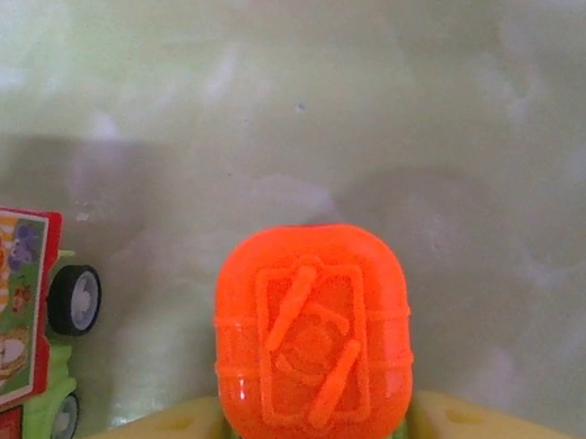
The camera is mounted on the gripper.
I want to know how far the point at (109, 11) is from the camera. 105 millimetres
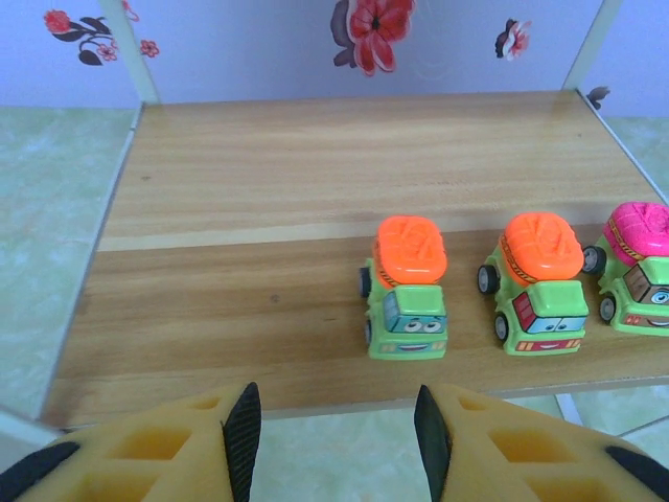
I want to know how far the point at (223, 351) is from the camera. 162 millimetres
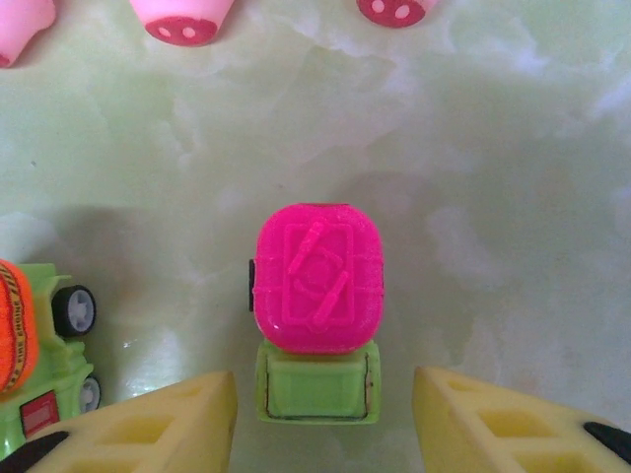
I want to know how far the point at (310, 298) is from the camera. 71 millimetres
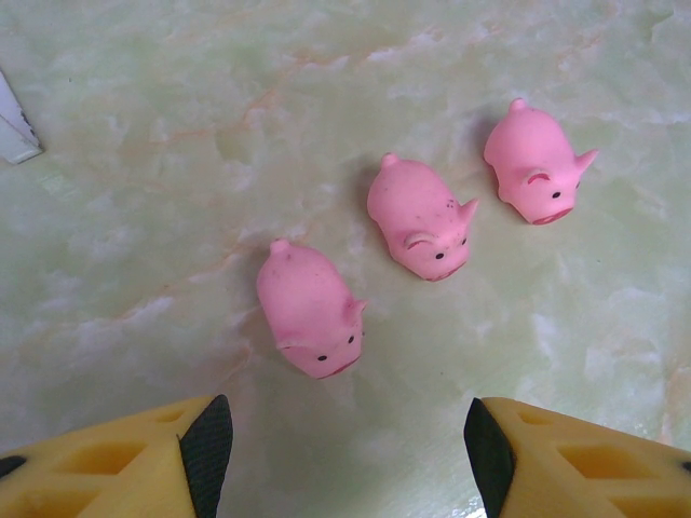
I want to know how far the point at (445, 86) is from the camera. 198 millimetres
